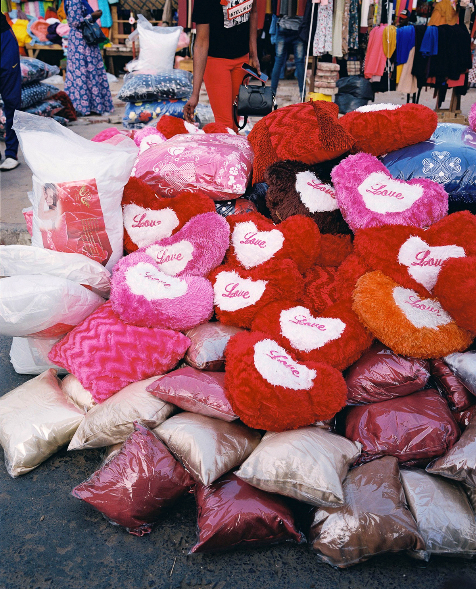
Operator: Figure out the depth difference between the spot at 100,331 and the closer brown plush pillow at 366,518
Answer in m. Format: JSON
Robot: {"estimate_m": 0.42}
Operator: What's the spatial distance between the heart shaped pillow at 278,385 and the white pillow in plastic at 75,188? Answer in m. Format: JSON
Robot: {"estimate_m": 1.02}
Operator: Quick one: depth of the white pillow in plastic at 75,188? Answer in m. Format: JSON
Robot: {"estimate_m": 2.25}
